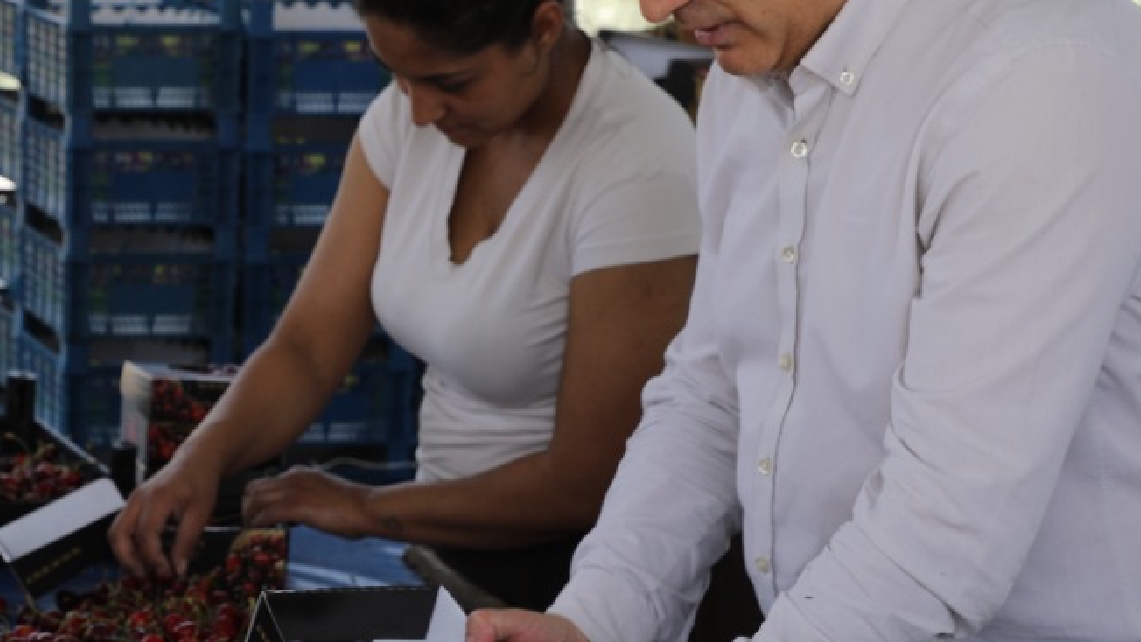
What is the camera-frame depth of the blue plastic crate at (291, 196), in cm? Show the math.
Edges: (297, 117), (297, 257)
Actual span parallel to the image plane: about 33.3 cm
Apparent span = 257 - 117 = 140 px
Focal length: about 2420 px
Distance from the camera = focal length * actual span / apparent span = 2420 * 33.3 / 140 = 575.6 cm
